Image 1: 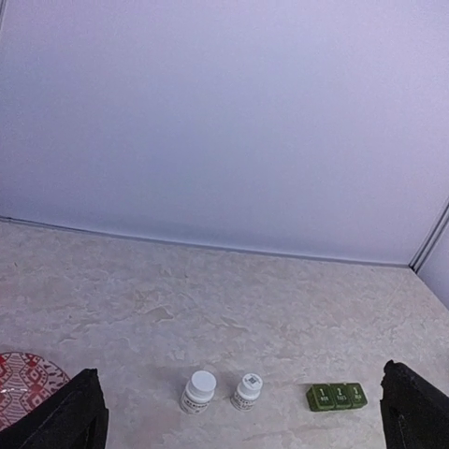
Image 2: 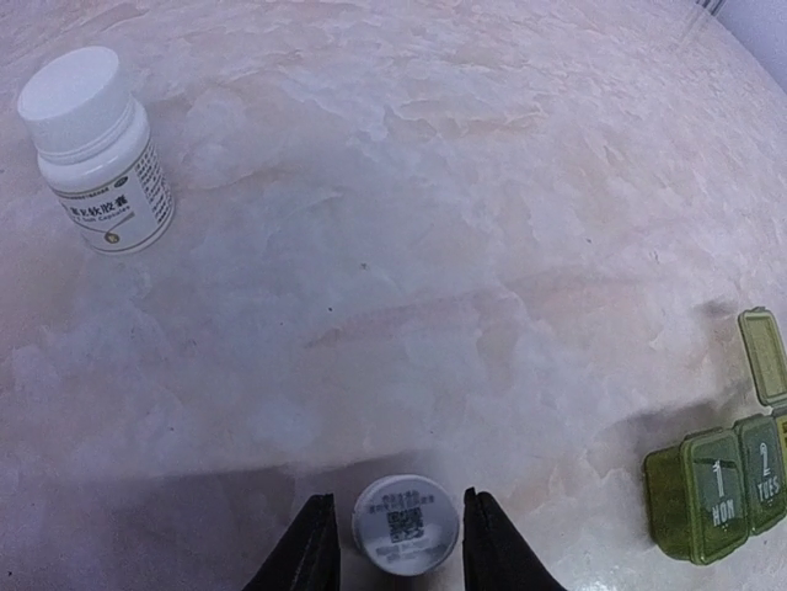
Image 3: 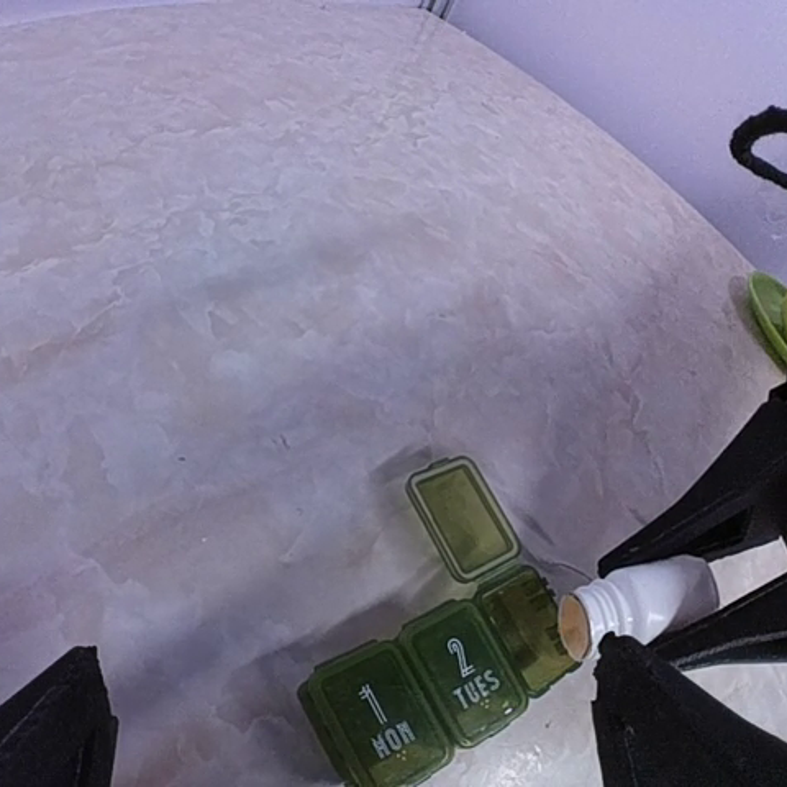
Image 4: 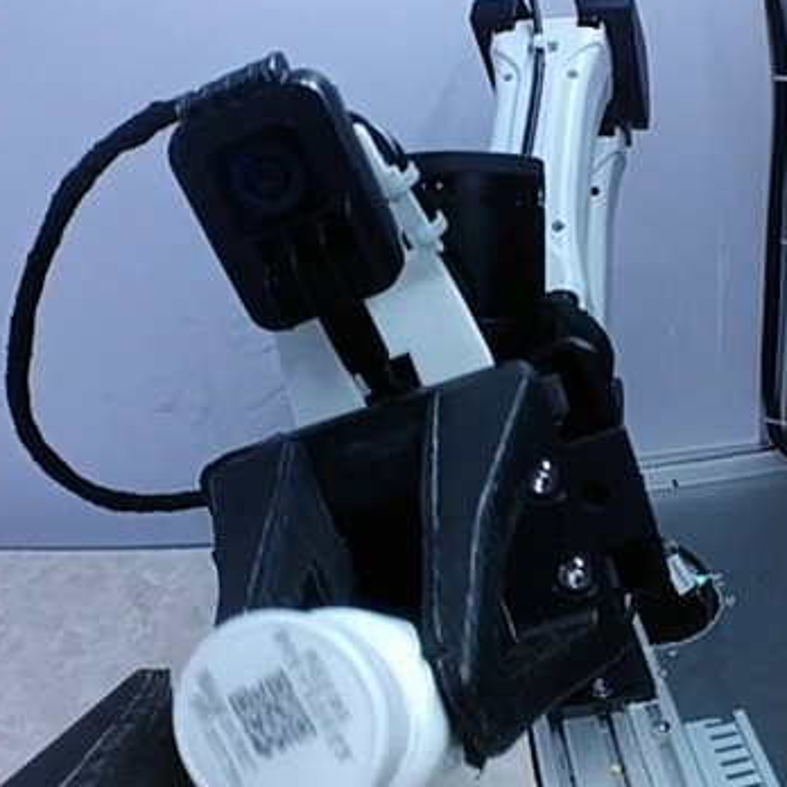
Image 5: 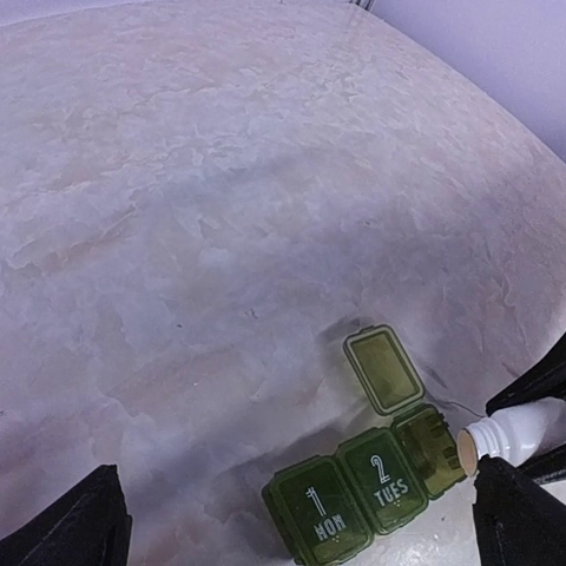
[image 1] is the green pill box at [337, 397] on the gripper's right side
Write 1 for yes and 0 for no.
1
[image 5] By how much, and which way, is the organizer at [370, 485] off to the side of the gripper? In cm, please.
Right by 2.8 cm
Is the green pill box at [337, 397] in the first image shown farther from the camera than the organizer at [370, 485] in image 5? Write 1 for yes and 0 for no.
1
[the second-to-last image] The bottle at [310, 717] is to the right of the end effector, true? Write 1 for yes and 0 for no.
0
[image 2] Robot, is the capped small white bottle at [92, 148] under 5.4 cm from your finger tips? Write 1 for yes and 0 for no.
0
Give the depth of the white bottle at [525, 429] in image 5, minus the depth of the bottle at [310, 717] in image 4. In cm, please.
6.4 cm
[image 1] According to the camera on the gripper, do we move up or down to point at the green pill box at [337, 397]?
Down
